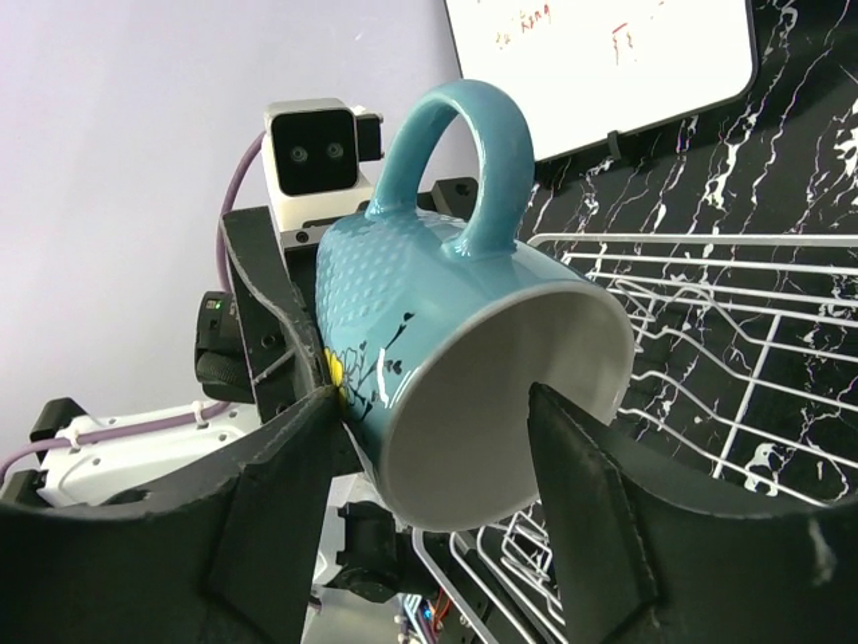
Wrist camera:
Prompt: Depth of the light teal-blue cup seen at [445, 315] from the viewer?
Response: approx. 0.120 meters

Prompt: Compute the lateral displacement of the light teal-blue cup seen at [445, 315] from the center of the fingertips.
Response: right by 0.004 meters

